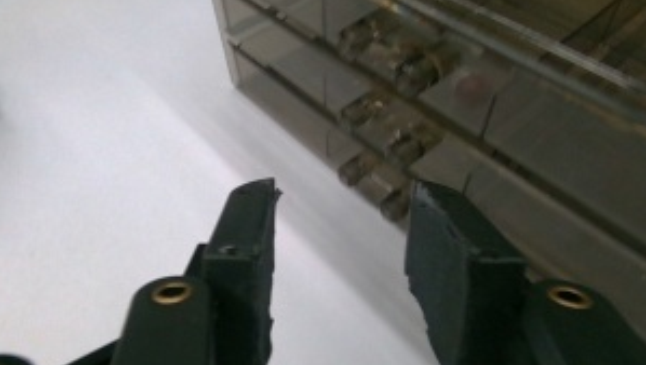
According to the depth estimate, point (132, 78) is twenty-eight centimetres from the camera.
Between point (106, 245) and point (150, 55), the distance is fourteen centimetres.
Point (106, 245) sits twenty-one centimetres from the camera.
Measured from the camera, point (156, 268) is twenty centimetres away.
